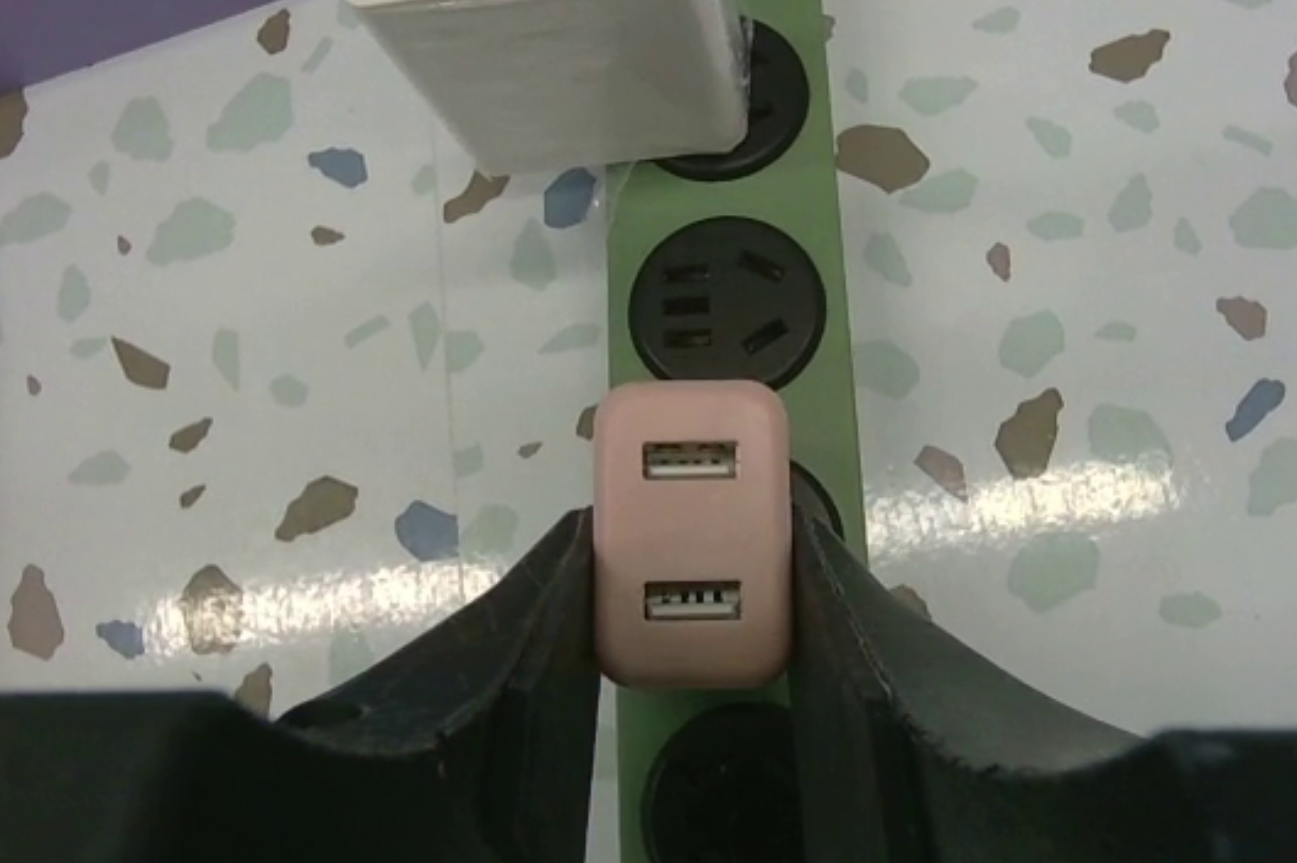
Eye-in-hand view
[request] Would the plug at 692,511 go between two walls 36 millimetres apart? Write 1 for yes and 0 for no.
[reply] 1
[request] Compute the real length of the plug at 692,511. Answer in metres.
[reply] 0.039 metres.
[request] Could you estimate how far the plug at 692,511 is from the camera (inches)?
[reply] 4.8 inches.
